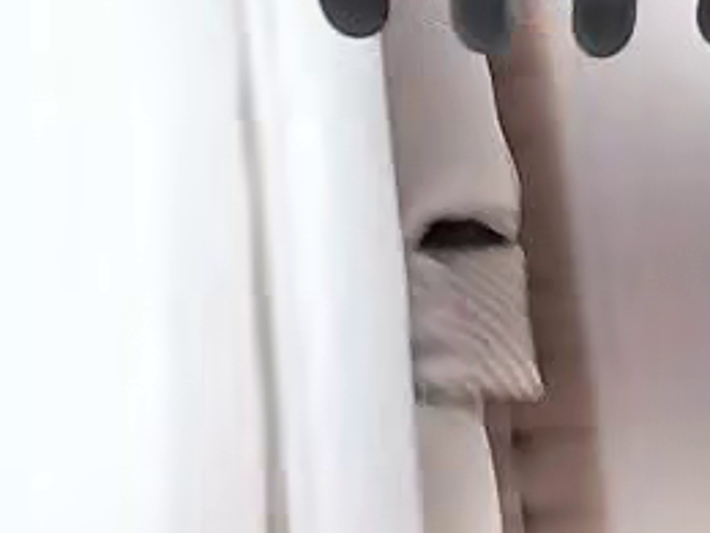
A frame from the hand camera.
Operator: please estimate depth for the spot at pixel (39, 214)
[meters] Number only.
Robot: 0.671
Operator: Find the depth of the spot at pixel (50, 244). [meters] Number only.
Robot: 0.677
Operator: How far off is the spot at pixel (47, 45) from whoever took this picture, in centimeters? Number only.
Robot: 70.3
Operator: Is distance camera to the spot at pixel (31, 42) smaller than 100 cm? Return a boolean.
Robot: True
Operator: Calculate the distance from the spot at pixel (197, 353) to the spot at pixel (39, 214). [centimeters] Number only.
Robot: 23.9
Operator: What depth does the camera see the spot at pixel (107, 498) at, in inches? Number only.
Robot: 27.7
